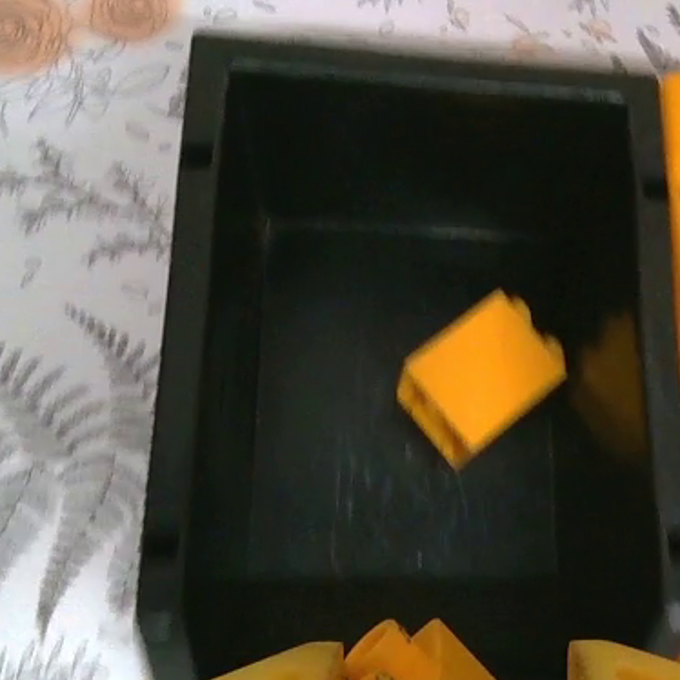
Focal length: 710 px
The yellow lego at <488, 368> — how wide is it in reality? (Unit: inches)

1.3 in

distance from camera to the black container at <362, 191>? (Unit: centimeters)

22.6 cm

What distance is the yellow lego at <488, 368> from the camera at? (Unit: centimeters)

20.7 cm

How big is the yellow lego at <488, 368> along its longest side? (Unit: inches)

1.8 in

